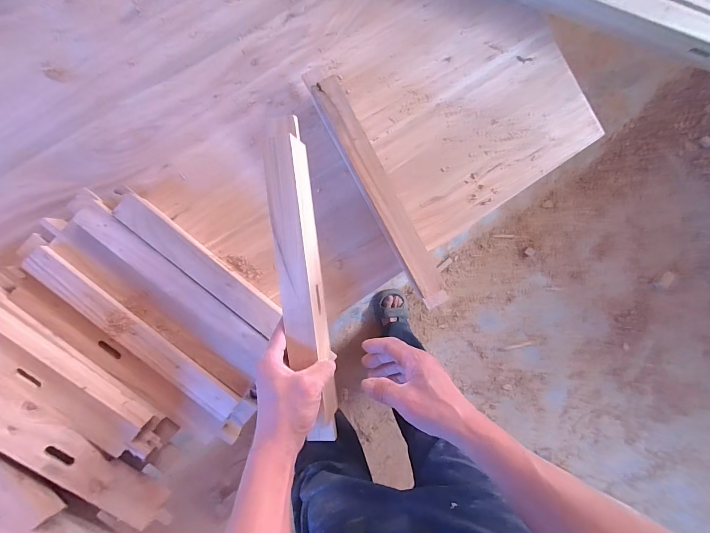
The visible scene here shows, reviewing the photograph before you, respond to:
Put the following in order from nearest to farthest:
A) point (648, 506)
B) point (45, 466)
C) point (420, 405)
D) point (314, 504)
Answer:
point (420, 405) → point (45, 466) → point (314, 504) → point (648, 506)

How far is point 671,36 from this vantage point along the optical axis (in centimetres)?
52.4

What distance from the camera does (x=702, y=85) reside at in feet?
3.72

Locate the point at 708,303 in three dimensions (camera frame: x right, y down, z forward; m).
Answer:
(1.312, 0.138, 1.255)

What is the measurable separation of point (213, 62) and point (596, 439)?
167.7cm

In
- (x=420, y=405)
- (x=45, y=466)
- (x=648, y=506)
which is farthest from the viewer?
(x=648, y=506)

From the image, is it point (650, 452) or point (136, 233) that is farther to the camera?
point (650, 452)

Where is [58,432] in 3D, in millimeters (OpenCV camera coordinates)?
(-378, 211, 431)

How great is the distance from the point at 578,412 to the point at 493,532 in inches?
41.53

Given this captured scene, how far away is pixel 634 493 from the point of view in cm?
130.8

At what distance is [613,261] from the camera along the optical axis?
4.006ft

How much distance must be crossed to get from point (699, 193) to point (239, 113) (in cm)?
154.4

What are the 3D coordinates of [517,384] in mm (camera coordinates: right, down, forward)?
(594, 434, 1239)

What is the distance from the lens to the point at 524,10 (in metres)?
0.54

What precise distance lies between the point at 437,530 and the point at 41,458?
539mm

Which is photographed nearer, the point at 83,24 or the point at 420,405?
the point at 420,405

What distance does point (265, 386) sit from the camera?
36.7 centimetres

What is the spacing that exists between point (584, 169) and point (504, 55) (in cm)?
82.5

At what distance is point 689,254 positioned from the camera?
3.984 ft

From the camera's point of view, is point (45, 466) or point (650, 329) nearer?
point (45, 466)

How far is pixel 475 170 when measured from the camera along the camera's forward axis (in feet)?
1.81

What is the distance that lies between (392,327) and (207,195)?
729 millimetres

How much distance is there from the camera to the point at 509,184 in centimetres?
55.9
